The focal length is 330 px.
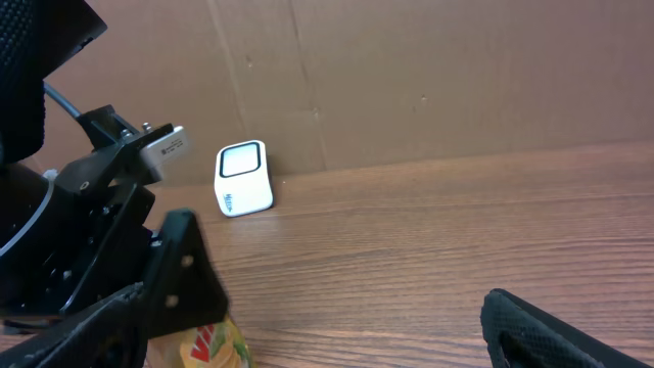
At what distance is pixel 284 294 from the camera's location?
367 millimetres

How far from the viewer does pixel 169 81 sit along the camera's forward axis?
0.646 meters

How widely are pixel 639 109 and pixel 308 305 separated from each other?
0.574m

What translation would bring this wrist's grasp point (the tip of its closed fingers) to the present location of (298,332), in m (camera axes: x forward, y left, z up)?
(0.222, 0.024, -0.109)

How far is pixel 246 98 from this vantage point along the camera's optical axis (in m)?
0.629

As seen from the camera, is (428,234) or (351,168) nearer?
(428,234)

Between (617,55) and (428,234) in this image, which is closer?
(428,234)

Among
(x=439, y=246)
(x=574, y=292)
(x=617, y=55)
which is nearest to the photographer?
(x=574, y=292)

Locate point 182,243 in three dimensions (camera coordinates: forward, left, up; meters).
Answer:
(0.170, 0.073, -0.031)

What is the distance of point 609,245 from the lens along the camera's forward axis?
337mm

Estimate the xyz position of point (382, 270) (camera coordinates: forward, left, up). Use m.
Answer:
(0.371, -0.066, -0.098)

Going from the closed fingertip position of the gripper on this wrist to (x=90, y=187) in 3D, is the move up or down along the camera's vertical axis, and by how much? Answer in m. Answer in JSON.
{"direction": "up", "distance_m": 0.032}

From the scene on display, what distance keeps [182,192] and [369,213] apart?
1.409ft

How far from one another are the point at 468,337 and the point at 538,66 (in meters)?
0.433

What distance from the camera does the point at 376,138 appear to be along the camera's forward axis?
0.610 meters

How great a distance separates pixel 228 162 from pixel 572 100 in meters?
0.567

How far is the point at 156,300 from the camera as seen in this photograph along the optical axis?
14.9 cm

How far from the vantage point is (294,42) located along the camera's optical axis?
56.1 centimetres

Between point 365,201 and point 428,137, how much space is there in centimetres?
18.0

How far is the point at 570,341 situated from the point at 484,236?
35.4cm

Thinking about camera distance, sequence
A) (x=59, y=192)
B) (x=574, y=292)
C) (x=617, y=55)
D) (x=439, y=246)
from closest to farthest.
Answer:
(x=59, y=192) → (x=574, y=292) → (x=439, y=246) → (x=617, y=55)

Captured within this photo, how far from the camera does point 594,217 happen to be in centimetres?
37.9

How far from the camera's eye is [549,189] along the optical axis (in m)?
0.448

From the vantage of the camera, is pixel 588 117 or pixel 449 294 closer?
pixel 449 294

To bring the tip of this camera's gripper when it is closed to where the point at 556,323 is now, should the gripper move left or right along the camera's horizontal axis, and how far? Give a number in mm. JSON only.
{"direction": "right", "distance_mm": 50}

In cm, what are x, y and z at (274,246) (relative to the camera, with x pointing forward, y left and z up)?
(45.3, 6.8, -8.8)

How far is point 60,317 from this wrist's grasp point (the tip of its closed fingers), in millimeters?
109
